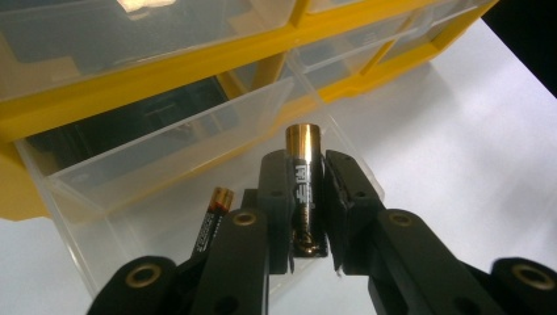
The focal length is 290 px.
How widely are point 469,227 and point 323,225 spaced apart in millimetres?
253

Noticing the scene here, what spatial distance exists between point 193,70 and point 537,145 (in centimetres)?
42.2

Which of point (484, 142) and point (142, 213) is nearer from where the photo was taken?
point (142, 213)

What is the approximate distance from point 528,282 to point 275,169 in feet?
0.20

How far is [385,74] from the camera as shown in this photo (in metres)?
0.28

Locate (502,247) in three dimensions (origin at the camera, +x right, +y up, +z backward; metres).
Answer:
(0.217, -0.087, -0.274)

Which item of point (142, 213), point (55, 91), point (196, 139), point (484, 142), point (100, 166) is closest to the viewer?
point (55, 91)

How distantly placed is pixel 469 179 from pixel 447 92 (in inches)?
4.24

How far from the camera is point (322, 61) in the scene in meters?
0.17

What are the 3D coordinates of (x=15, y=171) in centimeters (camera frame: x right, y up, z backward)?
(-9.0, -0.5, -9.6)

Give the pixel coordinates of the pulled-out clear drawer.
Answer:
(171, 163)

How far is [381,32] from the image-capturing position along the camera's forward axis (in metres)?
0.18

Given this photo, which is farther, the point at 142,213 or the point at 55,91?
the point at 142,213

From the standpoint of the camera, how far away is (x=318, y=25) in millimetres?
141

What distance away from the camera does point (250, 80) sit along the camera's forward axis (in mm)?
195

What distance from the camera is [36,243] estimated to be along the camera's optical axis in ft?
0.57

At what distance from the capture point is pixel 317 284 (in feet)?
0.69

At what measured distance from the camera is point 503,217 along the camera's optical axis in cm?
28.8
